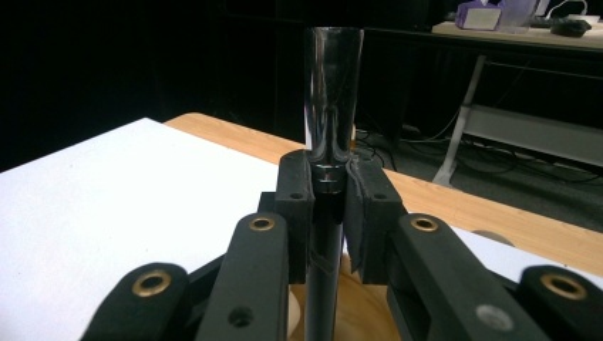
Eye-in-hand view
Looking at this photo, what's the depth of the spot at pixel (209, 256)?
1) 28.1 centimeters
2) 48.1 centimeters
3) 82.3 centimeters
1) 28.1 centimeters
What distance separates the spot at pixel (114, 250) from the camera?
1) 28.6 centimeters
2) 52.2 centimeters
1) 28.6 centimeters
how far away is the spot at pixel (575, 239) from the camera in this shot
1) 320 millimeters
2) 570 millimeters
1) 320 millimeters
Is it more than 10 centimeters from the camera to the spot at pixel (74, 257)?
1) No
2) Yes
2) Yes
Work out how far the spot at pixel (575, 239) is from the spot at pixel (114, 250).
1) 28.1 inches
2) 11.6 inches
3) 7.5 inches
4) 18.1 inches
4) 18.1 inches
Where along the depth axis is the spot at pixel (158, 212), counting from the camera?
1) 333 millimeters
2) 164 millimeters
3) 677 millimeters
1) 333 millimeters
